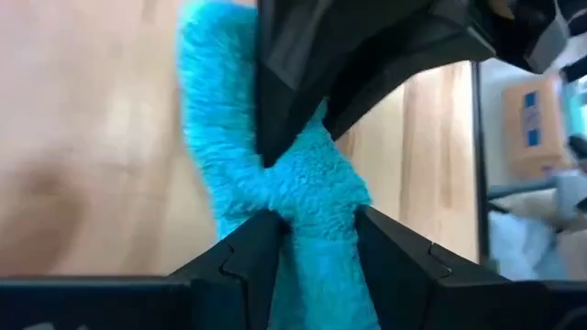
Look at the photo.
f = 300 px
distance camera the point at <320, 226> 10.1 cm
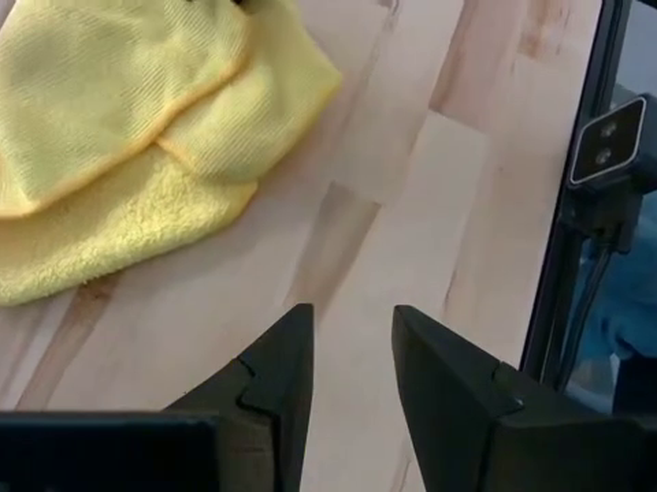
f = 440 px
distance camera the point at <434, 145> 26.6 cm
